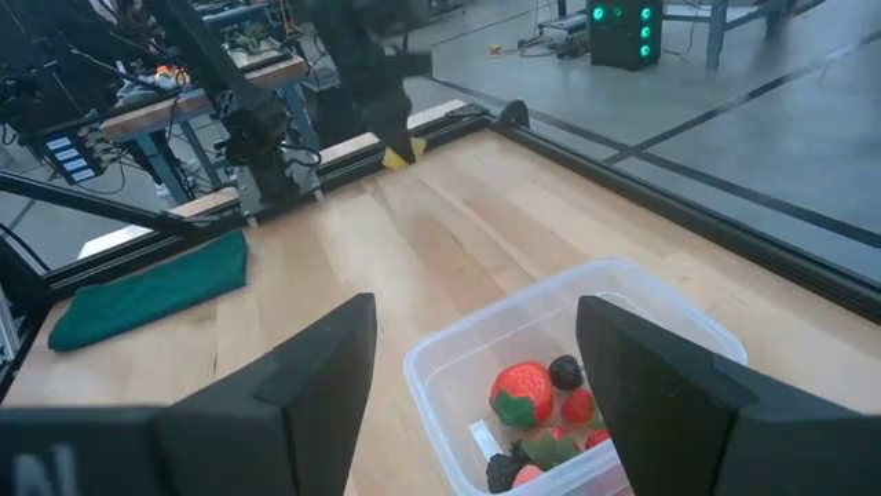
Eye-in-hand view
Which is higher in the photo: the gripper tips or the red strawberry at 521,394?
In the photo, the gripper tips appear higher than the red strawberry at 521,394.
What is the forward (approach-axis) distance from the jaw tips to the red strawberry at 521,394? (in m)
0.152 meters.
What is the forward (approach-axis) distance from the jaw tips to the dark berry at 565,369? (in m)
0.186 meters.
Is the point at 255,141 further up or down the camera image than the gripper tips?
The point at 255,141 is further up in the camera image.
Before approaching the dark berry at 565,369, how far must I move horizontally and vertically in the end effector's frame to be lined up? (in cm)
It's 8.4 centimeters right and 14.9 centimeters down.
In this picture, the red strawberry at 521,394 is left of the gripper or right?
I'd say right.
